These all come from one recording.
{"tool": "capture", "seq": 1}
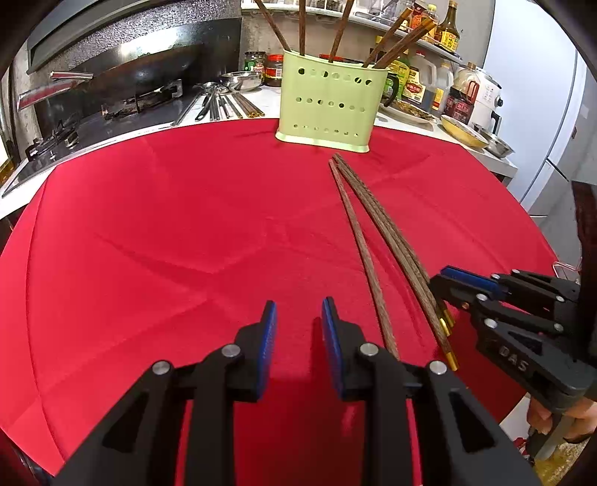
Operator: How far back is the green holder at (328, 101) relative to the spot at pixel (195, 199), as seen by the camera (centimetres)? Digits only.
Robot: 4.5
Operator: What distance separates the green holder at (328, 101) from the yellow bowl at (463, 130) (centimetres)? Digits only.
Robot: 52.0
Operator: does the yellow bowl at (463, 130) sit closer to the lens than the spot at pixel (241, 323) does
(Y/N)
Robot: N
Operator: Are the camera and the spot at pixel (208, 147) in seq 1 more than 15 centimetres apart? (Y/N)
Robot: Y
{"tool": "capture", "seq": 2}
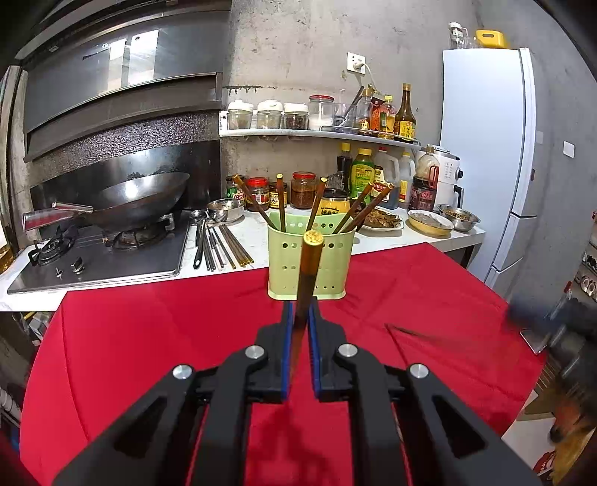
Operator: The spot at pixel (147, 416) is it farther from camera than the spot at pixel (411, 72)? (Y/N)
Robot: N
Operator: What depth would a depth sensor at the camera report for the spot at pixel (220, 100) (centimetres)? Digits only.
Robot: 60.7
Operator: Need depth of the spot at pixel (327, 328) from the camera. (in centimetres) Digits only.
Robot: 9.4
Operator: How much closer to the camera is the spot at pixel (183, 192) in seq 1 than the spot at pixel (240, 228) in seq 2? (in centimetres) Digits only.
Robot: 46.0
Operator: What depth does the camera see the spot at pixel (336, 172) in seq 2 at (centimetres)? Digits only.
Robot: 89.6
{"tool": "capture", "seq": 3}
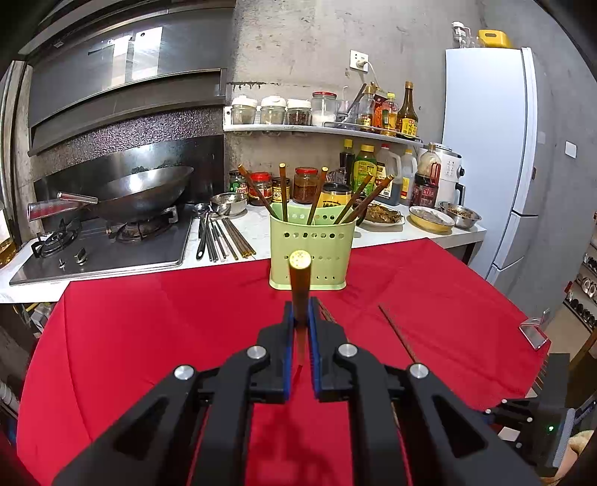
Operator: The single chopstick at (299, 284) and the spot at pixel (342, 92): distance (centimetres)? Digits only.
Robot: 93.5
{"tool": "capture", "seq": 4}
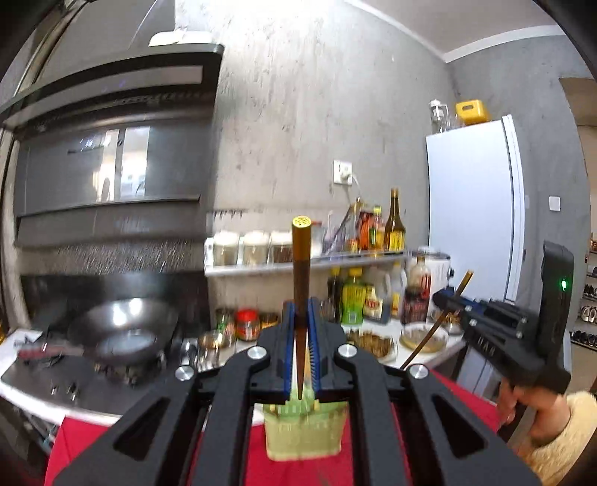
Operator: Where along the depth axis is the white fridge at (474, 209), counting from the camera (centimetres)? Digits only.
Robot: 81.8
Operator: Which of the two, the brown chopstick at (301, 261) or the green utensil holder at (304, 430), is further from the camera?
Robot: green utensil holder
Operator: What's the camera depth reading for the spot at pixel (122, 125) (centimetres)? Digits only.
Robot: 49.4
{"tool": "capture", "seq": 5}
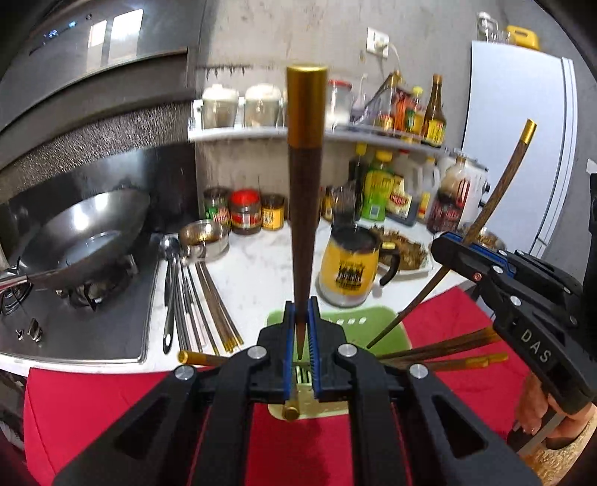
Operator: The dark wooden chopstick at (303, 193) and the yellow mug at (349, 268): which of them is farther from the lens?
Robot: yellow mug
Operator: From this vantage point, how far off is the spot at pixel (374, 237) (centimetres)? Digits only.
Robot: 39.0
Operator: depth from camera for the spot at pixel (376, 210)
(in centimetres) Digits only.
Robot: 73.3
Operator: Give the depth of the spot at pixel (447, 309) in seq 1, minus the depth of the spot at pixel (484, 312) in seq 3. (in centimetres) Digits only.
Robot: -19.1
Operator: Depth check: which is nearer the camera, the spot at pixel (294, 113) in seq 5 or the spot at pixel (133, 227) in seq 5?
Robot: spot at pixel (294, 113) in seq 5
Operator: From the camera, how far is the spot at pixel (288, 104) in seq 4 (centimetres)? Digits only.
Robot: 75.5
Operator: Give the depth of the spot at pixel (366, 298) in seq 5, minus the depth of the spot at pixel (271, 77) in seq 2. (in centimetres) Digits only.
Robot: -19.1
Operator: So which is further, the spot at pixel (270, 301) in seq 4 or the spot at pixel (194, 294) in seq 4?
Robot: spot at pixel (270, 301) in seq 4
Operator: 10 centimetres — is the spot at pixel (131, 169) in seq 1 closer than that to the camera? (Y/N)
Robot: N
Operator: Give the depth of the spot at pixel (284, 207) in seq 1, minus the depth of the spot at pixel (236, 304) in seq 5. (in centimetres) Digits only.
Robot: -20.1
